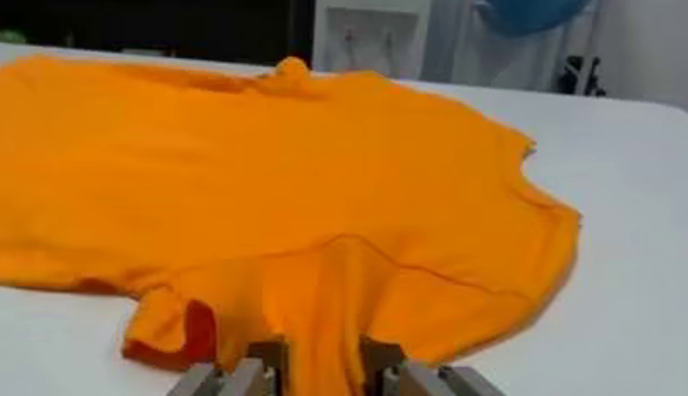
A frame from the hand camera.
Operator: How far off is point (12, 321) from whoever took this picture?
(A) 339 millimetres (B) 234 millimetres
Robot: (B)
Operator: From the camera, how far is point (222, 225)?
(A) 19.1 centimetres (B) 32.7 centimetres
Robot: (B)
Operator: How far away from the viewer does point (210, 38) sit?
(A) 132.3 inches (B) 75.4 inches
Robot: (B)
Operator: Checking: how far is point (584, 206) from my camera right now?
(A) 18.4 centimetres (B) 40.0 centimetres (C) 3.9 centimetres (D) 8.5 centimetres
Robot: (B)
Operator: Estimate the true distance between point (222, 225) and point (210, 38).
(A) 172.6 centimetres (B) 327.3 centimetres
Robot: (A)
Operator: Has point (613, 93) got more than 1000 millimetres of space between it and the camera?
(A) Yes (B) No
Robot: (A)
